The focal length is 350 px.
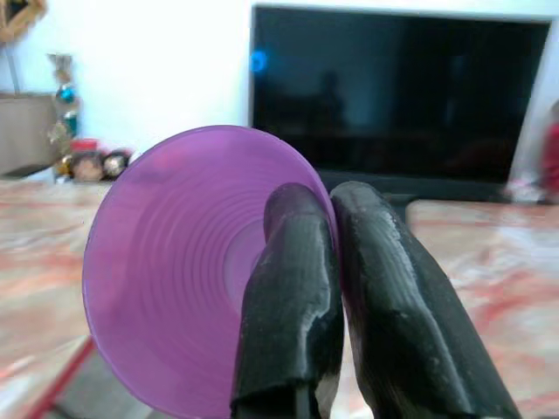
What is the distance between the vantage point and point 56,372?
1.026 ft

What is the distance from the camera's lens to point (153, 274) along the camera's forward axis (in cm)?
12.1

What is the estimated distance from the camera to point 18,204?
78.6cm

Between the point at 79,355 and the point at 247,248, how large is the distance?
0.283 meters

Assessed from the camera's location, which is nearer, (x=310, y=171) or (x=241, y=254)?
(x=310, y=171)

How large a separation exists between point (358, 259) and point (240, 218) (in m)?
0.084

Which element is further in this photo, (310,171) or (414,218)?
(414,218)

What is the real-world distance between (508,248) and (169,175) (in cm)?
65.8

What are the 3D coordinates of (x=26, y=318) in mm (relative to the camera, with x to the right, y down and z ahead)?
(-280, 121, 381)

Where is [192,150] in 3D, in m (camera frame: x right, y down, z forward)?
(-0.028, -0.019, 0.113)

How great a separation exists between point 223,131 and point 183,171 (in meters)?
0.021

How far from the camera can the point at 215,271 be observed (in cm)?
14.3

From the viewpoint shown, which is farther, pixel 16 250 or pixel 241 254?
pixel 16 250

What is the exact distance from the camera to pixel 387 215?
0.236ft

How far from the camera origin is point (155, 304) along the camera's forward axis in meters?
0.118

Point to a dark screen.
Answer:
[392, 86]

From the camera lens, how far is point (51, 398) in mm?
288

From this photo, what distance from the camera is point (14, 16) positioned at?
4.137 feet
